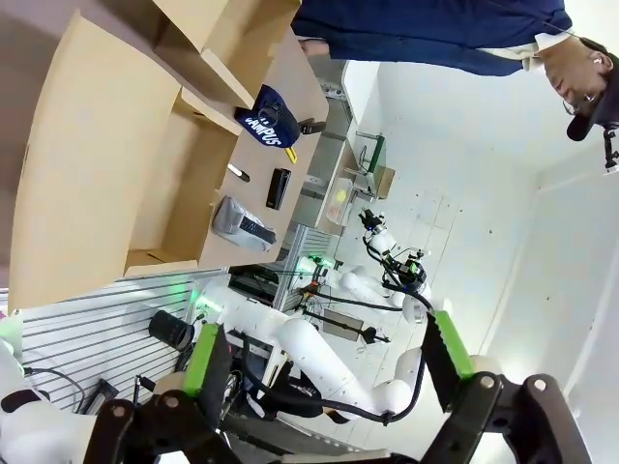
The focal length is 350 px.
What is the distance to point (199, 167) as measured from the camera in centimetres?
57.3

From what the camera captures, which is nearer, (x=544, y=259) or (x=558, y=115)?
(x=558, y=115)

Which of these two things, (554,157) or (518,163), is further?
(518,163)

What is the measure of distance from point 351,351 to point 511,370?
1610 mm

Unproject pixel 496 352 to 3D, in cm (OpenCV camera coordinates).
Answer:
(184.1, 113.2, 299.3)

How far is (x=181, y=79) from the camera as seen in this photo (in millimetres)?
473

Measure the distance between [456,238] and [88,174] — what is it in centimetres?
376.3

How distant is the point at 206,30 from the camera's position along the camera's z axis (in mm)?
364

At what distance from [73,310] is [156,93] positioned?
1.632 feet

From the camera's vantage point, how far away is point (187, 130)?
1.776 ft

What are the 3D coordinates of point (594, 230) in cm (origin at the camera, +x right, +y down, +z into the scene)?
(222.5, -5.3, 210.1)

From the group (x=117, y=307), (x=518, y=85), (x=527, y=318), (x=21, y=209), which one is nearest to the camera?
(x=21, y=209)

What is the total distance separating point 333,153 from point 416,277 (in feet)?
3.702

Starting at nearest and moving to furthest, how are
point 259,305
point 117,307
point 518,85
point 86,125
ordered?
point 86,125 → point 117,307 → point 259,305 → point 518,85

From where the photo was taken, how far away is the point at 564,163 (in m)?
2.903

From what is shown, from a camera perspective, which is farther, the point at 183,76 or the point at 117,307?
the point at 117,307

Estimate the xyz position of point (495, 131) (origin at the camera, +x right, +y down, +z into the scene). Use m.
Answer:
(1.877, -1.063, 3.093)

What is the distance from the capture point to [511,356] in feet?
8.810

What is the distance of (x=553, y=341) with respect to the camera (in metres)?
2.141

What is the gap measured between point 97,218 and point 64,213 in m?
0.051

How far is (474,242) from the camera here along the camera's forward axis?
3523mm

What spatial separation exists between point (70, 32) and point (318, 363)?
0.943 meters

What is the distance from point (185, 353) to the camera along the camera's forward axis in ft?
3.584
